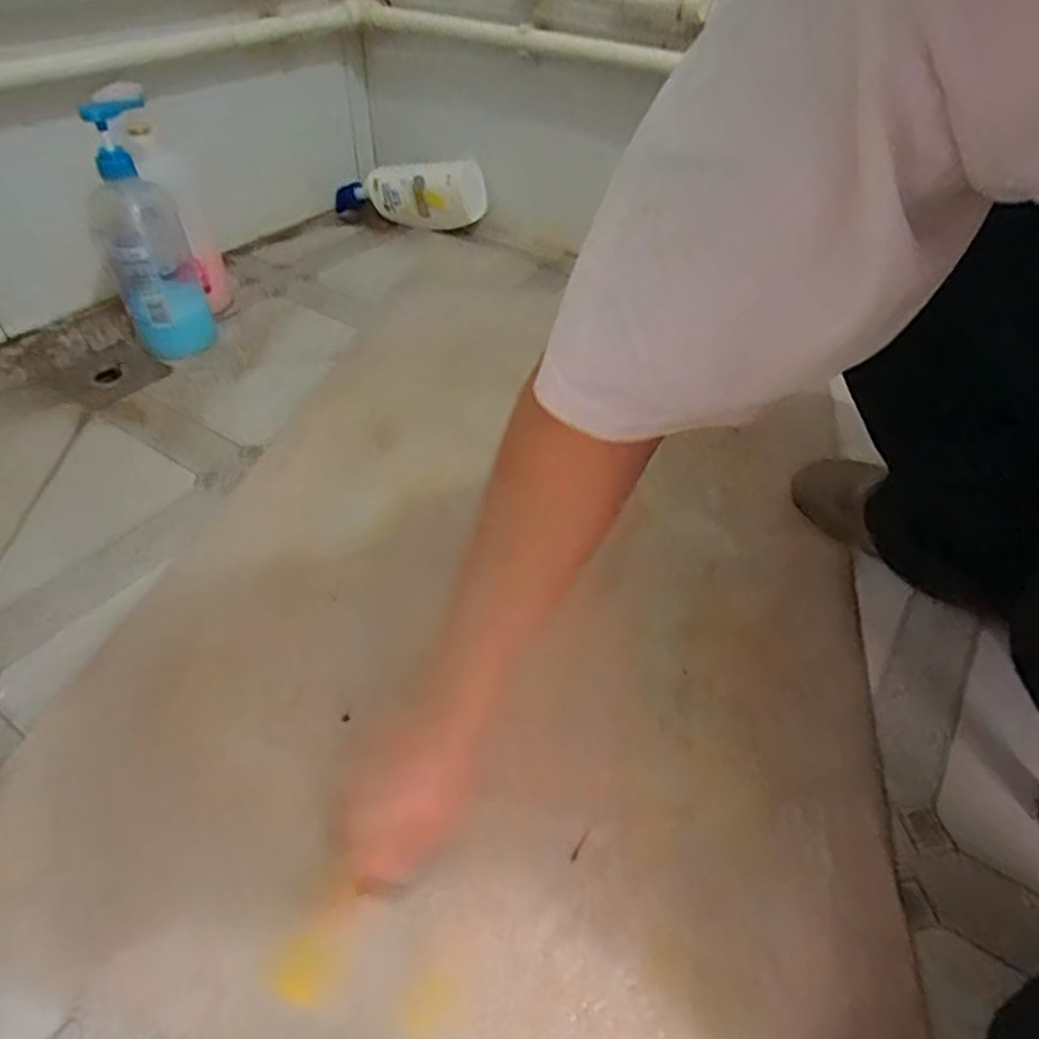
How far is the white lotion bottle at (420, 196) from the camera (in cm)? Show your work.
Edge pixels: (335, 205), (487, 193)
Real size: about 25.2 cm
Size in the image = sqrt((487 - 335)^2 + (205 - 193)^2) = 152 px
Focal length: about 690 px
Depth = focal length * real size / size in the image = 690 * 25.2 / 152 = 114.4 cm
